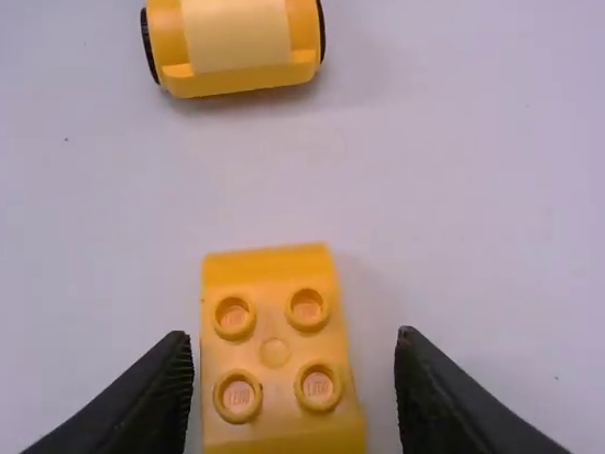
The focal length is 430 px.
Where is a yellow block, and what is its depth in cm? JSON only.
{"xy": [279, 393], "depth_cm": 8.6}
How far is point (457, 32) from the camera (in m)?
0.182
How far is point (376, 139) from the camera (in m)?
0.150
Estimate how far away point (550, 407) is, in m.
0.105
